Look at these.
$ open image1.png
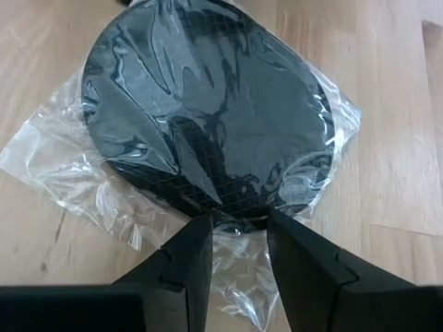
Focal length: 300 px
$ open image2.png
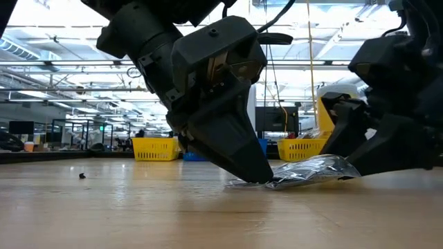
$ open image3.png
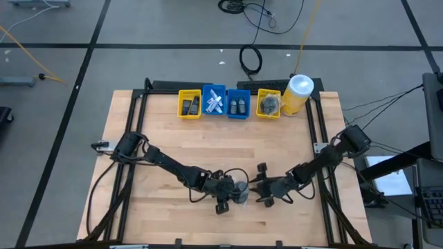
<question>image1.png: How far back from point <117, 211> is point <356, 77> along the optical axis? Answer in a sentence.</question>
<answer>Point <356, 77> is farther from the camera than point <117, 211> by 0.034 metres.</answer>
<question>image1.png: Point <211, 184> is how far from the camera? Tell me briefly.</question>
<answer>The range from the camera to point <211, 184> is 0.095 metres.</answer>
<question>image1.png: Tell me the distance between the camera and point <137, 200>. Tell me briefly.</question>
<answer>The camera's distance to point <137, 200> comes out to 0.092 metres.</answer>
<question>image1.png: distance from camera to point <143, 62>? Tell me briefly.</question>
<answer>Looking through the camera, point <143, 62> is about 0.098 metres away.</answer>
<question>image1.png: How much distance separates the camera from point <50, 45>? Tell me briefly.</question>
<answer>Along the camera's viewing axis, point <50, 45> is 0.094 metres out.</answer>
